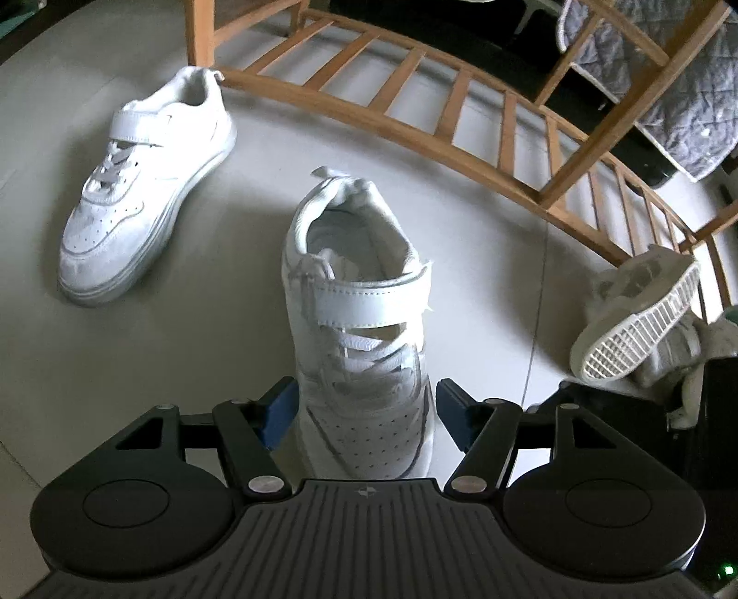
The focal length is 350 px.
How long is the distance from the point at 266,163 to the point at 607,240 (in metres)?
0.385

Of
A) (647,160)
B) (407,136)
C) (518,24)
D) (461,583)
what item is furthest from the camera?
(647,160)

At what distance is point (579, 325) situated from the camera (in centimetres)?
33.1

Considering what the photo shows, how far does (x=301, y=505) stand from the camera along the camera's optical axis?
0.187 feet

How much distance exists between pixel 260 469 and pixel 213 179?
30.8cm

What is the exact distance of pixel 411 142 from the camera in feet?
0.985

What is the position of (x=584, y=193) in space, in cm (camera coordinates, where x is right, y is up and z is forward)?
(32.1, 16.5, 42.6)

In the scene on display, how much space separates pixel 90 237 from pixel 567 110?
0.639 m

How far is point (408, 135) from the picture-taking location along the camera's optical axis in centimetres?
29.7

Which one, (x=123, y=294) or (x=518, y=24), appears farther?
(x=518, y=24)

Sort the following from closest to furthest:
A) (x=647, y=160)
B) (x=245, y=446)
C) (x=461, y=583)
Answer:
(x=461, y=583) → (x=245, y=446) → (x=647, y=160)

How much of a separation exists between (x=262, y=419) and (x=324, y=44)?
1.817 feet

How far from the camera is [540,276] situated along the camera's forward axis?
13.42 inches

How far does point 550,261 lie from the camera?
1.156 feet

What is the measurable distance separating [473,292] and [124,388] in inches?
12.16

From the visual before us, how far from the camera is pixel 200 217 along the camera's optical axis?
28.3cm

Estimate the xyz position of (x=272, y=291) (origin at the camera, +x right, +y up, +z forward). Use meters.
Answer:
(-0.075, 0.011, 0.272)

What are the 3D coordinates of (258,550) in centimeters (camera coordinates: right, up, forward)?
(-1.8, -4.0, 4.5)

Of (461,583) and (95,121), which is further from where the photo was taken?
(95,121)

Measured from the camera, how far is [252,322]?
0.259 m

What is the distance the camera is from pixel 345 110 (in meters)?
0.286

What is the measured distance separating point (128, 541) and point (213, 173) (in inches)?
13.10

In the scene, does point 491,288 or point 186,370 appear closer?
point 186,370
